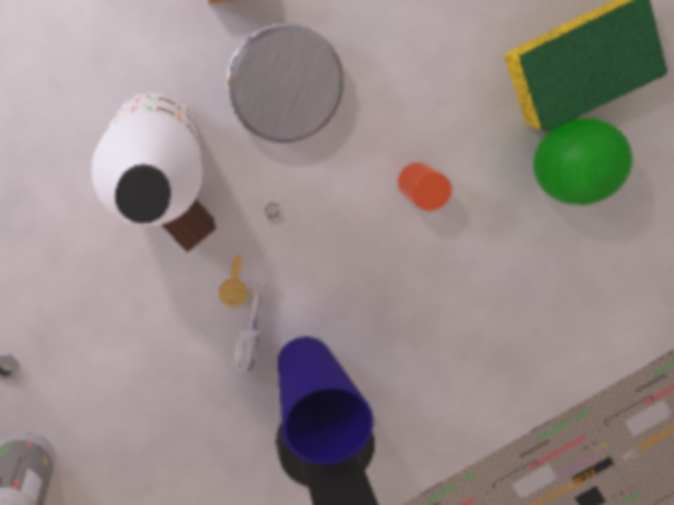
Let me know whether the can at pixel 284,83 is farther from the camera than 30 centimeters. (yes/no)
yes
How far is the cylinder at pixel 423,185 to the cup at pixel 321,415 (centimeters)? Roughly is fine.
21 centimeters
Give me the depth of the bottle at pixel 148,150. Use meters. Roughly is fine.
0.37 meters
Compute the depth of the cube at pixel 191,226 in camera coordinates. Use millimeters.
520 millimeters
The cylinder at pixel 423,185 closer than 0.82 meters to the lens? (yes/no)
yes
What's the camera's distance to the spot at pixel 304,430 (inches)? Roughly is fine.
22 inches
